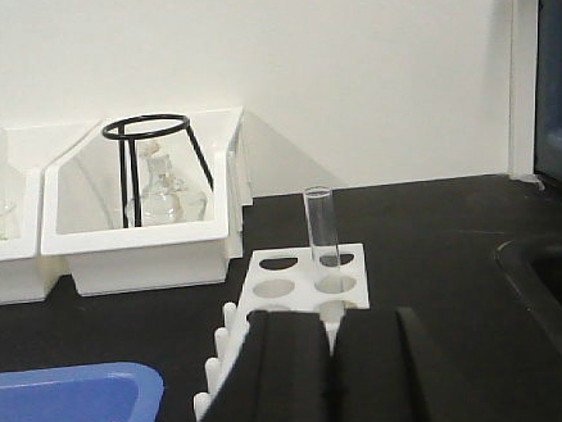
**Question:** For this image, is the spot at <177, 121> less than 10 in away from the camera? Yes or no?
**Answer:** no

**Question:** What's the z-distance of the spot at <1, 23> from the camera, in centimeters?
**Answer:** Estimated at 70.4 cm.

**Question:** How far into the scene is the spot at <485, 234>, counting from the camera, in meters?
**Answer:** Roughly 0.606 m from the viewpoint.

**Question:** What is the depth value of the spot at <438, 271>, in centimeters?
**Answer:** I'd estimate 55.1 cm.

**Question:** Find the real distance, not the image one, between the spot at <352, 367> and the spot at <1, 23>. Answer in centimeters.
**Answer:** The distance is about 71.9 cm.

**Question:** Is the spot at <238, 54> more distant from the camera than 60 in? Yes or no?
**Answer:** no

